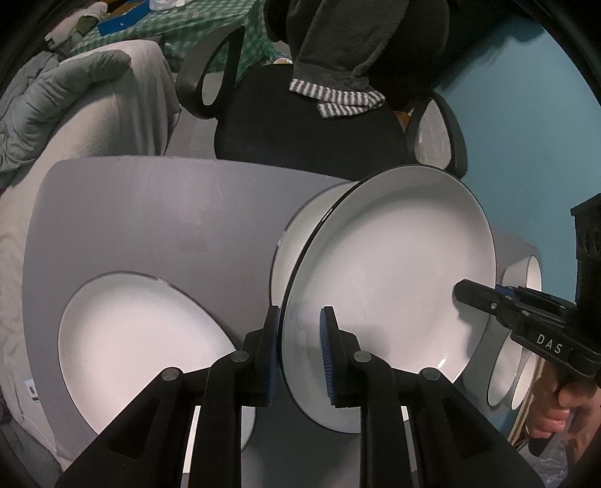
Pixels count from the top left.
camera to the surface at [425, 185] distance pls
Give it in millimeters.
Somewhere near 123 mm.
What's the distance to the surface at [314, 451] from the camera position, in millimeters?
Roughly 165 mm from the viewpoint.
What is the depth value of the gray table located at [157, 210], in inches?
6.2 in, roughly.
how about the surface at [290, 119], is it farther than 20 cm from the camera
Yes.
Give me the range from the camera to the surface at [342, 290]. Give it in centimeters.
Maybe 12.9 cm.
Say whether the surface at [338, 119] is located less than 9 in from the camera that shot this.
No.
